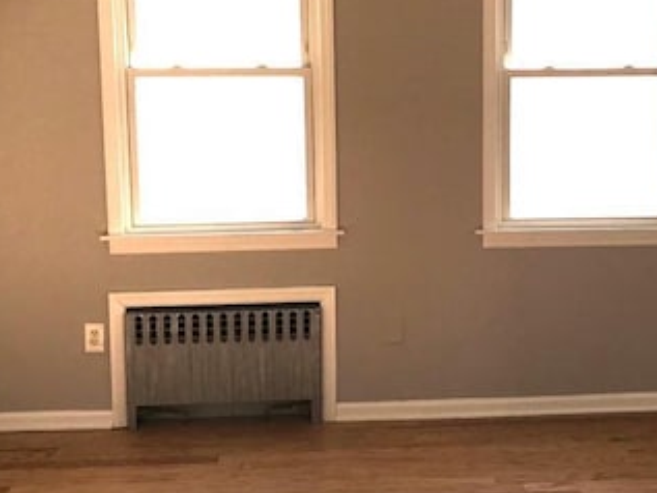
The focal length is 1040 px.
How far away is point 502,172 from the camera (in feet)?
13.2

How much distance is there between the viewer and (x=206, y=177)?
4070 millimetres

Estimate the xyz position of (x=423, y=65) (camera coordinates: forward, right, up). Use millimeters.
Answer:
(3912, 363, 693)

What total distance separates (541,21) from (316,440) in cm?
182

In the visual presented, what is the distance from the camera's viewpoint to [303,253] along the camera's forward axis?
4.07m

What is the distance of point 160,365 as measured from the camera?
414 centimetres

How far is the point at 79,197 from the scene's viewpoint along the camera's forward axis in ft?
13.2

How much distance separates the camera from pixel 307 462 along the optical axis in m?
3.76

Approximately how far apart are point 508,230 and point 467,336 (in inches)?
17.9

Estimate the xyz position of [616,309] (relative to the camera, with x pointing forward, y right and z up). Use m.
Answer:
(4.09, 1.16, -0.26)

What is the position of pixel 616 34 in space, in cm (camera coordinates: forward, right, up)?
(395, 113, 84)

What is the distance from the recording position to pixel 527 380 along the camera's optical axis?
13.6 feet

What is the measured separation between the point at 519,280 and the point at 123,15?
1.82m

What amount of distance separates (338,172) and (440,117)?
446 mm

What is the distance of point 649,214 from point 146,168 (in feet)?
6.56

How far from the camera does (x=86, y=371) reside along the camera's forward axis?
13.7ft

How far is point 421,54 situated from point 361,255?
81 cm

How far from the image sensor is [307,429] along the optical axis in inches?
161
